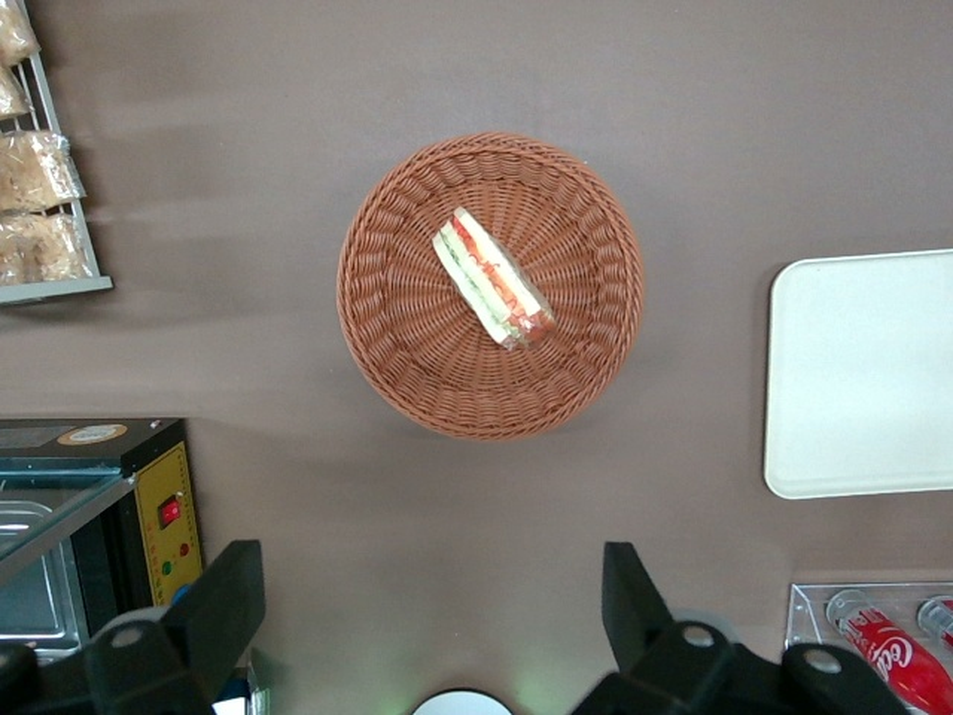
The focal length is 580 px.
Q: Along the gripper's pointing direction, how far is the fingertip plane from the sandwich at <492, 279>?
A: 35.8 cm
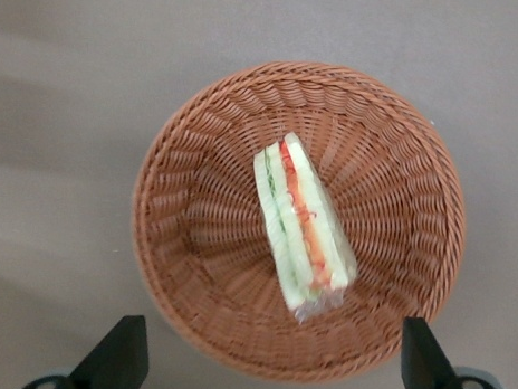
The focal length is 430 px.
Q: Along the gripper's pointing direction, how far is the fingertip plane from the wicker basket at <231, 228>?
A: 26.0 cm
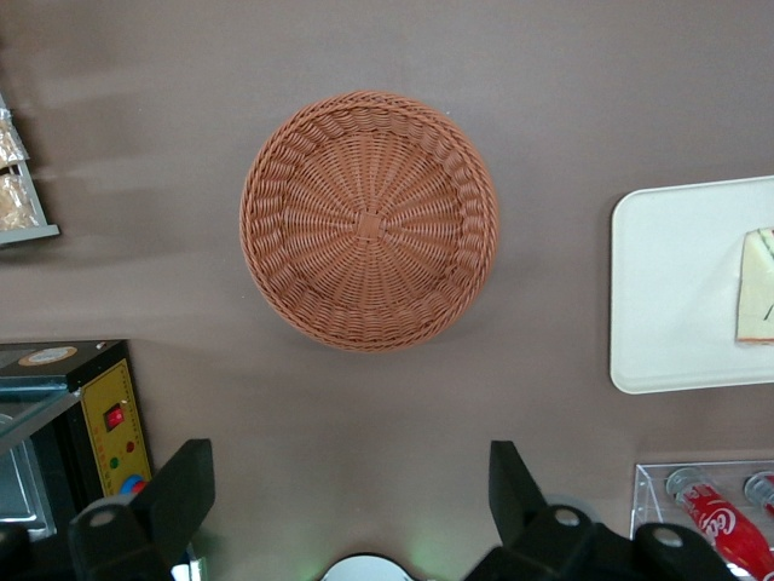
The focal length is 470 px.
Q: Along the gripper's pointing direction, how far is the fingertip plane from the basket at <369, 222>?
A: 42.6 cm
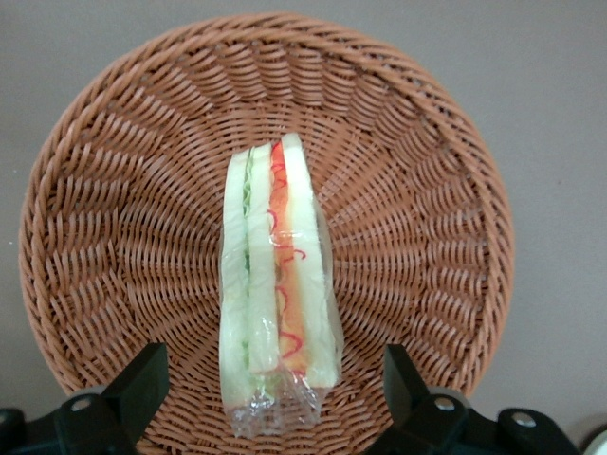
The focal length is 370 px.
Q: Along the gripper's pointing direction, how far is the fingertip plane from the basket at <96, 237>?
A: 9.0 cm
